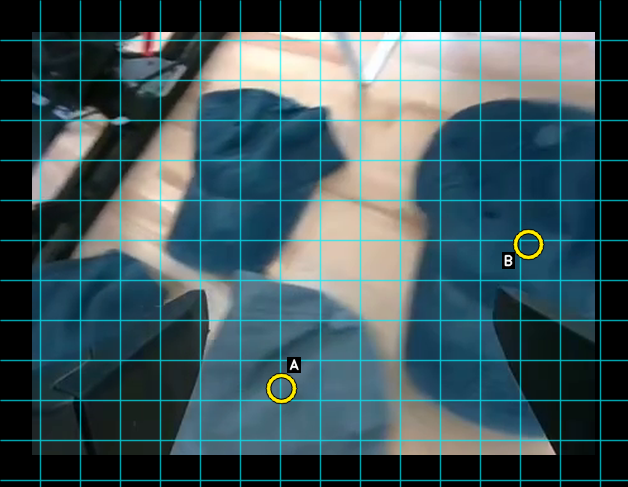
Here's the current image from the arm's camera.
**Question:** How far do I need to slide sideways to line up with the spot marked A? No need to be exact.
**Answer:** About 4cm left.

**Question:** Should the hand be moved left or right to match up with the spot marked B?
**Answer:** Confirmed: right.

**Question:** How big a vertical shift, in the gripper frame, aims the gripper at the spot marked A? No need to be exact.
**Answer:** Looks like 15cm down.

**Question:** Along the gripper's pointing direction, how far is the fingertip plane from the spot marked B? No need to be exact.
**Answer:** The spot marked B: 18cm.

